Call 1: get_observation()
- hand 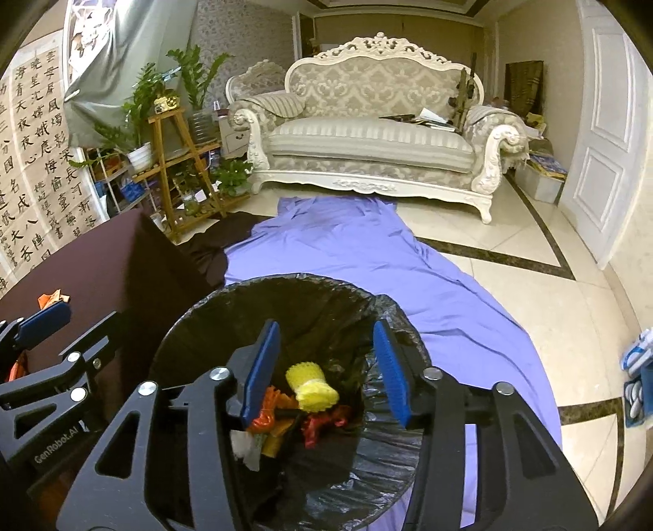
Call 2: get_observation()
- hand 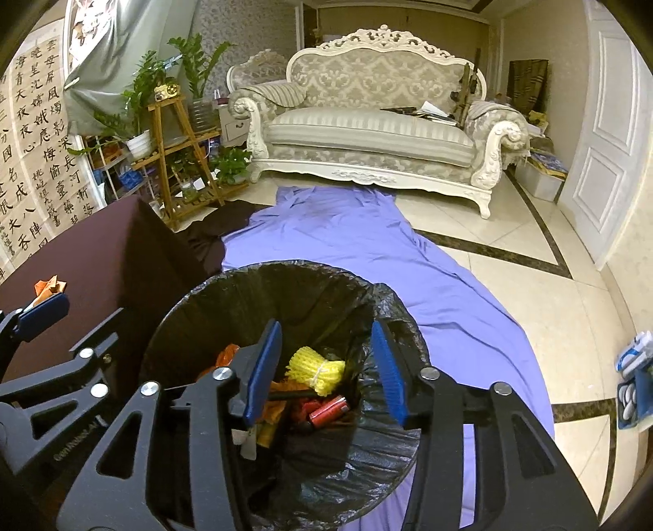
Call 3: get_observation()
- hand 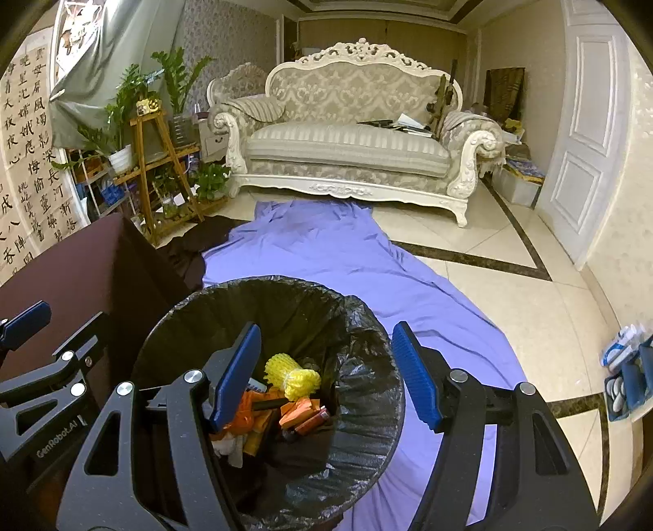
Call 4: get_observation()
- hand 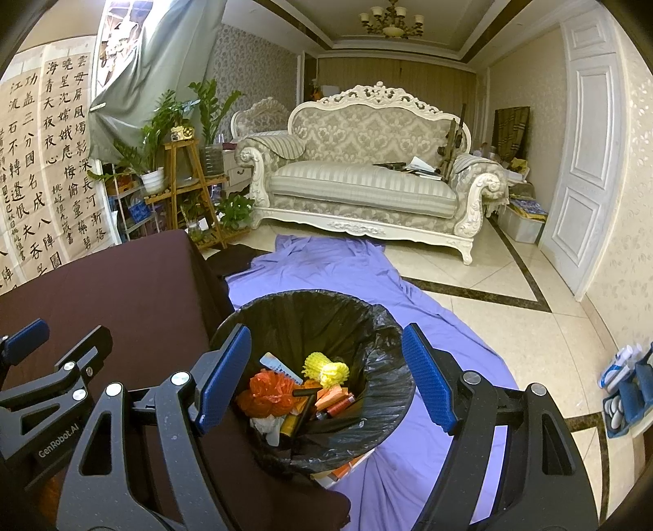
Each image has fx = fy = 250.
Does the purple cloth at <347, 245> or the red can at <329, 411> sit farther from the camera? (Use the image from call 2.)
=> The purple cloth
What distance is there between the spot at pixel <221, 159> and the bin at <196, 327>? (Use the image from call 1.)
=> 231.0 cm
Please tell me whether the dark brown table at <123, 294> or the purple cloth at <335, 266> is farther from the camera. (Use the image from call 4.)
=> The purple cloth
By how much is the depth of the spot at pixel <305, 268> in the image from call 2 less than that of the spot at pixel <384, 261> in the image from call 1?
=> 83.1 cm
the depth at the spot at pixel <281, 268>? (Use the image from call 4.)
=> 143.8 cm
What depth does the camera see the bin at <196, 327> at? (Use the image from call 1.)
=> 24.9 cm
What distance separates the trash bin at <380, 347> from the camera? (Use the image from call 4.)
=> 34.7 cm
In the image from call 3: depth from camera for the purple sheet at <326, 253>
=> 120.6 cm
